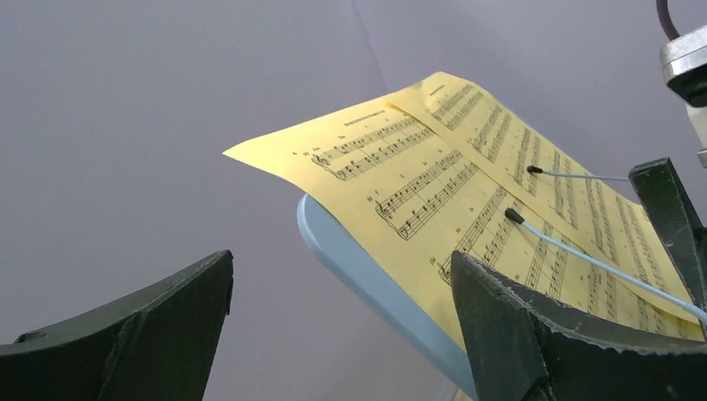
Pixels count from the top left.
Which sits further from the lens, pixel 57,262 or pixel 153,265? Answer: pixel 153,265
Of pixel 260,123 and pixel 428,350, which one is farther from the camera? Answer: pixel 260,123
Depth-wise, which is further back, pixel 656,83 or pixel 706,282? Answer: pixel 656,83
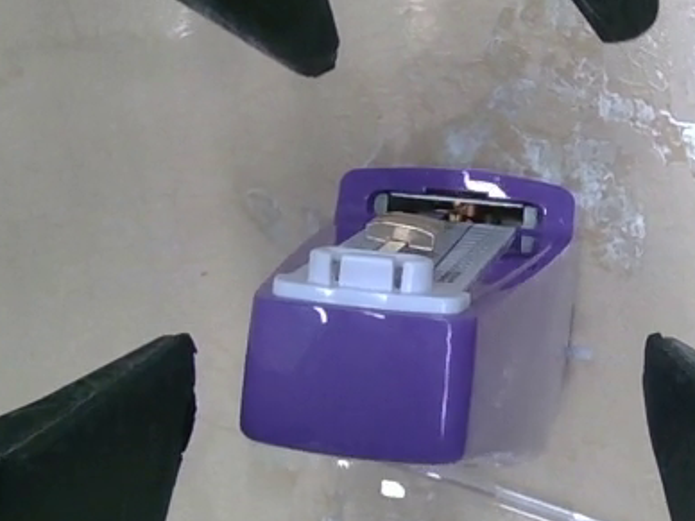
Which sits further from the lens, pixel 638,24 or pixel 224,176? Answer: pixel 224,176
Of pixel 412,176 and pixel 317,441, which one is farther from the camera? Answer: pixel 412,176
Depth-wise, which is further back, pixel 323,496 or pixel 111,414? Answer: pixel 323,496
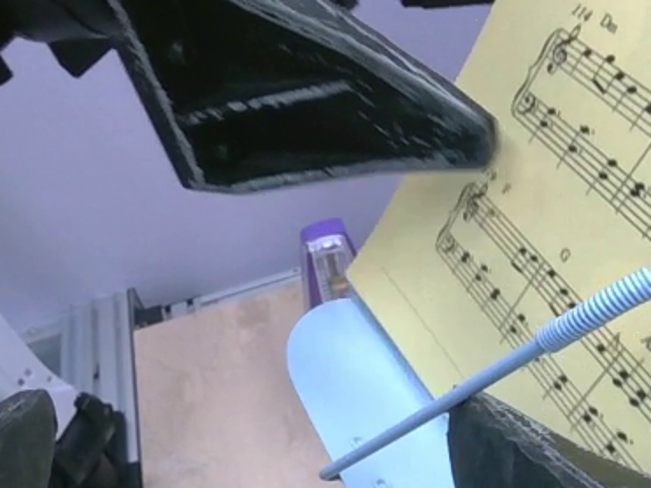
Which sits further from the lens, pixel 293,0 or pixel 243,390? Answer: pixel 243,390
Of pixel 227,21 and pixel 246,288, which one is farther from the camera? Answer: pixel 246,288
Depth-wise, which is further back, pixel 269,250 or pixel 532,186? Answer: pixel 269,250
